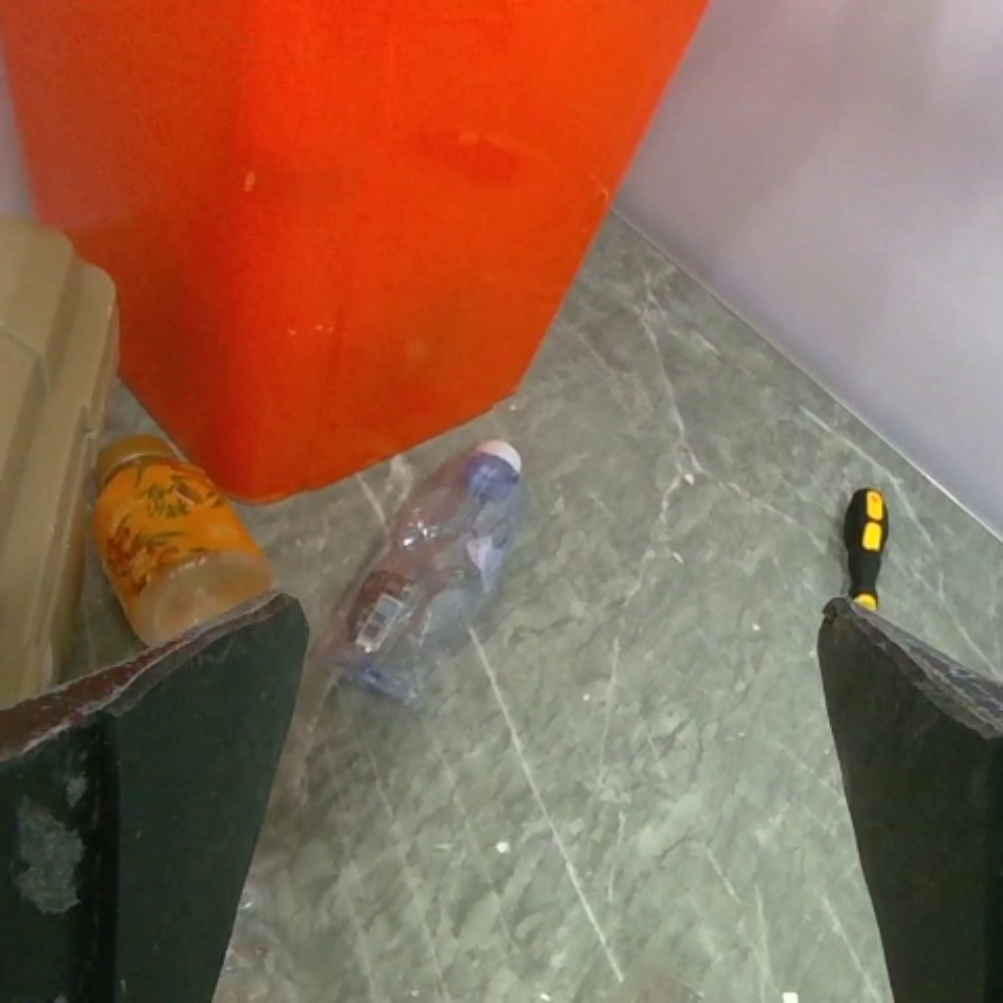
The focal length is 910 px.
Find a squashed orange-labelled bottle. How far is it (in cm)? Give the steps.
Position in the image: (182, 558)
Edge pixels: (103, 560), (225, 500)
Span in pixels = sqrt((225 - 103)^2 + (560 - 500)^2) = 136 px
Actual span ≈ 5.8 cm
Depth = focal length * actual span / span in pixels = 910 * 5.8 / 136 = 38.8 cm
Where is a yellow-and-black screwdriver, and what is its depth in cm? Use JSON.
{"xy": [866, 517], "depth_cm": 64.6}
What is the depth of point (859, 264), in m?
0.766
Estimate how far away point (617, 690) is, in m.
0.515
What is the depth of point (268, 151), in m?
0.333
